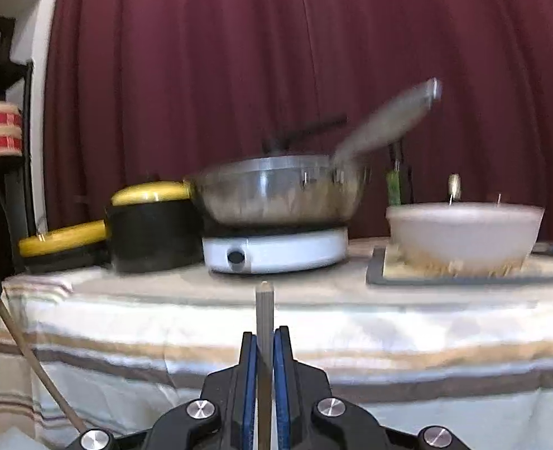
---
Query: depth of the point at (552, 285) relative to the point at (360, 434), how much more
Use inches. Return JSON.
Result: {"estimate_in": 10.2}
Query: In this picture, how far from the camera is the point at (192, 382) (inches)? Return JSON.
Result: {"estimate_in": 15.3}
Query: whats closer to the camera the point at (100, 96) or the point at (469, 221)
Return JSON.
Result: {"estimate": "point at (469, 221)"}
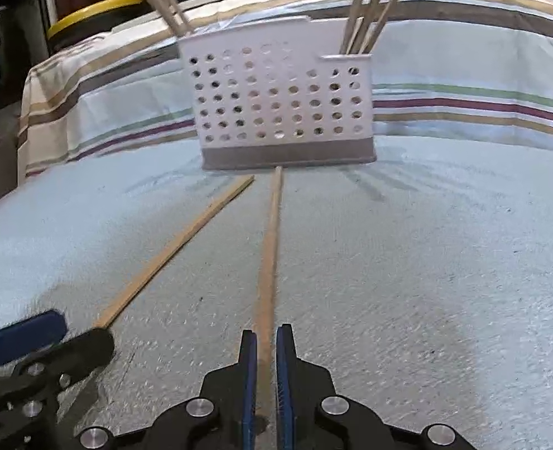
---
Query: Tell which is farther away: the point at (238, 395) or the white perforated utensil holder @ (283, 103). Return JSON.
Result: {"estimate": "white perforated utensil holder @ (283, 103)"}
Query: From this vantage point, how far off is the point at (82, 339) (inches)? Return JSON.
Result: {"estimate_in": 5.1}
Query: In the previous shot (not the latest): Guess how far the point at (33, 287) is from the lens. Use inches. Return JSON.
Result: {"estimate_in": 24.3}
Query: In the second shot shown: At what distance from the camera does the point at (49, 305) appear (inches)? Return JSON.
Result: {"estimate_in": 7.3}
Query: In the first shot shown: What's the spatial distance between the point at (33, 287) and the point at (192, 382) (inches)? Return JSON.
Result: {"estimate_in": 19.7}
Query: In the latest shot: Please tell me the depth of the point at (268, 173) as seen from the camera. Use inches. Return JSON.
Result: {"estimate_in": 12.9}
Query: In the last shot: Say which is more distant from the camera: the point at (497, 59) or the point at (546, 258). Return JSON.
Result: {"estimate": "point at (497, 59)"}
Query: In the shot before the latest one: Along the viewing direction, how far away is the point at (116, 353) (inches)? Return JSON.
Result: {"estimate_in": 17.1}
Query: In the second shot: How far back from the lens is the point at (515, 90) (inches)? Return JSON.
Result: {"estimate_in": 15.3}
